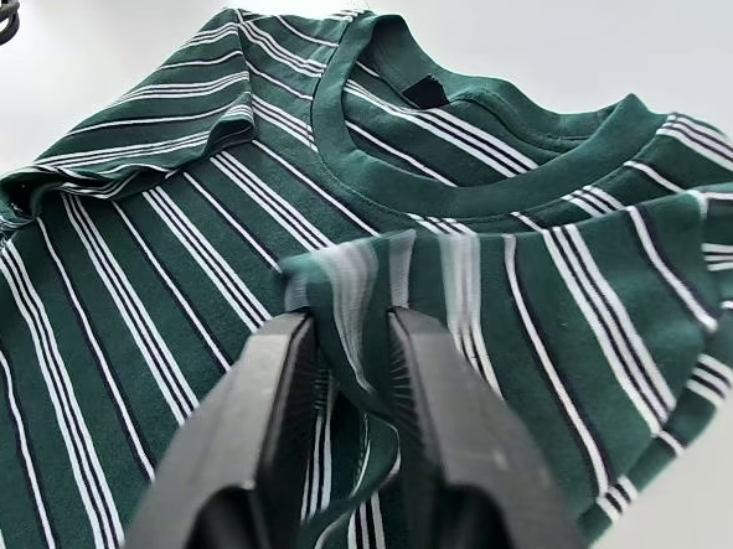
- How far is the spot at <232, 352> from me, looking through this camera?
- 0.138 metres.
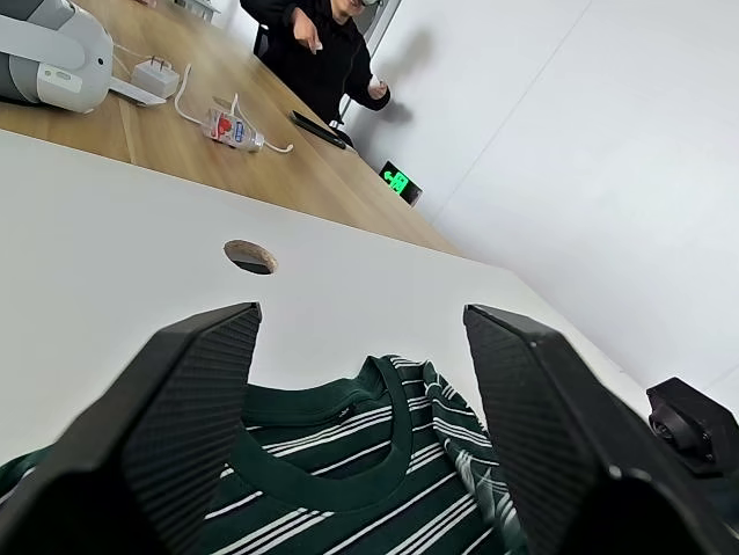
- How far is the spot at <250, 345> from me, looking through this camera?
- 0.093 metres.
